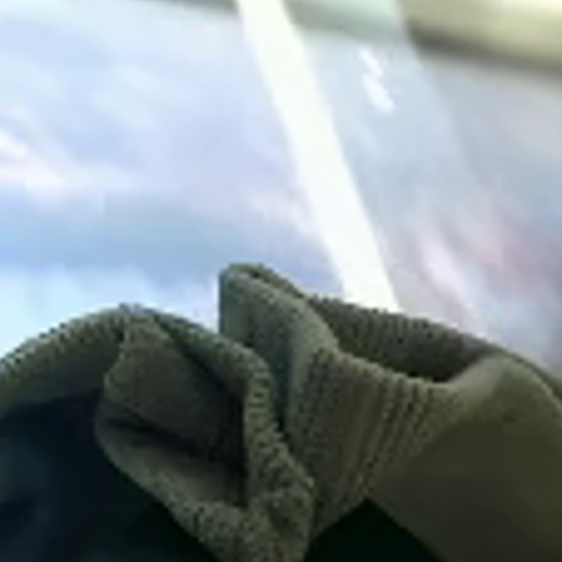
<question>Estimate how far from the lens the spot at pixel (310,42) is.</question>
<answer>86.5 cm, roughly.</answer>
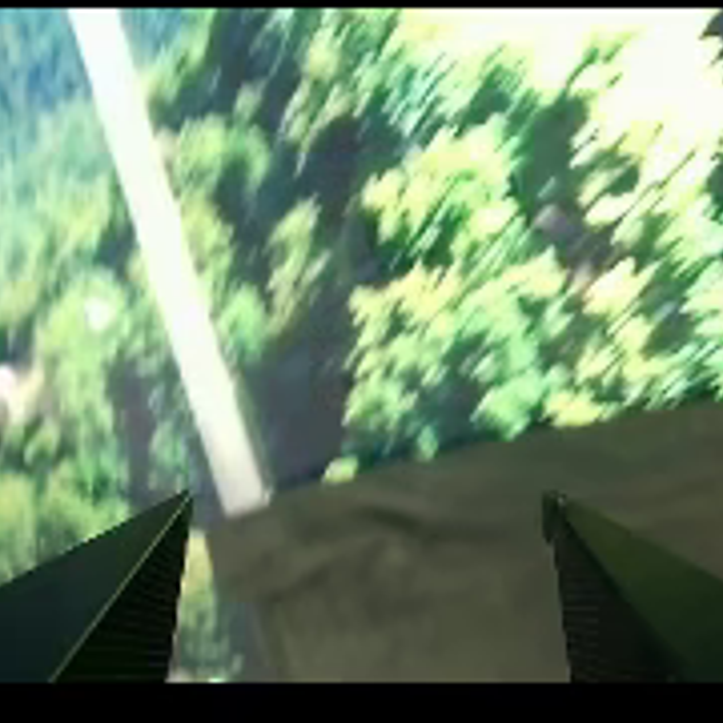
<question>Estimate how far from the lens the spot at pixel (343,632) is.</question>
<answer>38.5 cm, roughly.</answer>
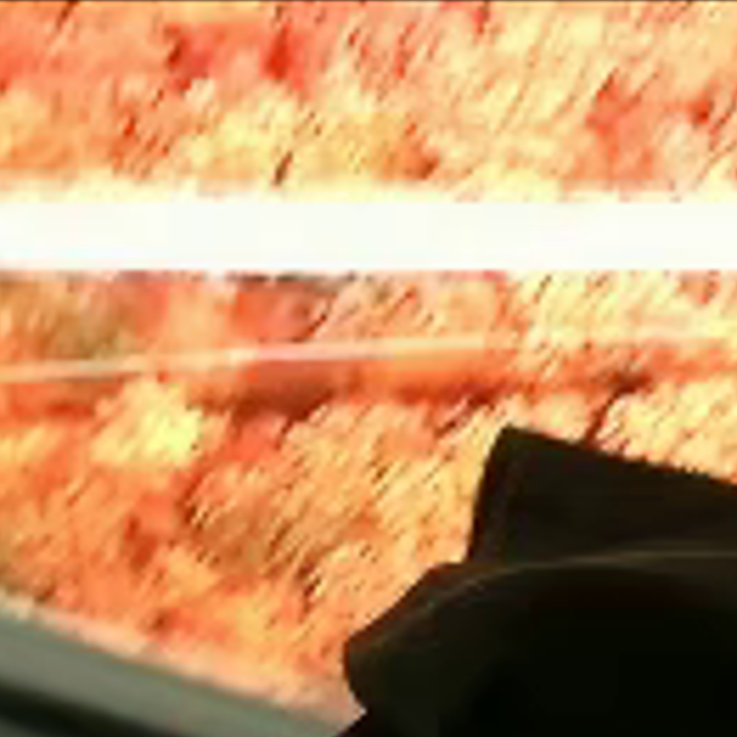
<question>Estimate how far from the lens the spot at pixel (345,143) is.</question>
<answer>36.2 cm, roughly.</answer>
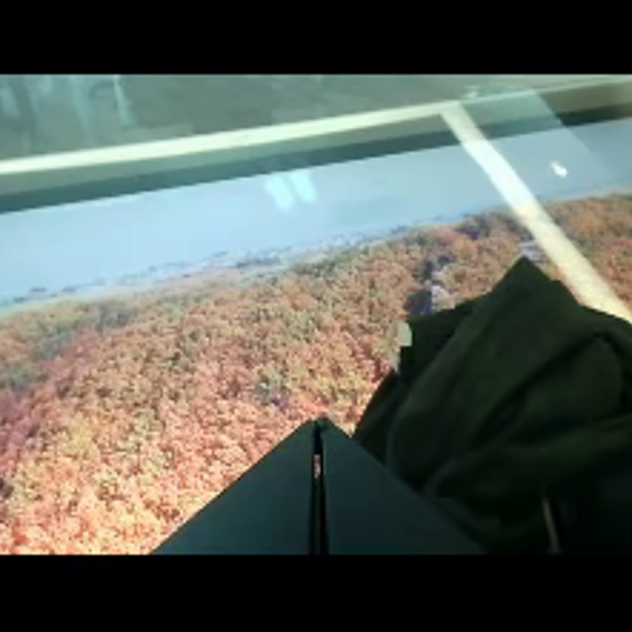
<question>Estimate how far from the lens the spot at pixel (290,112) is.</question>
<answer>103.2 cm, roughly.</answer>
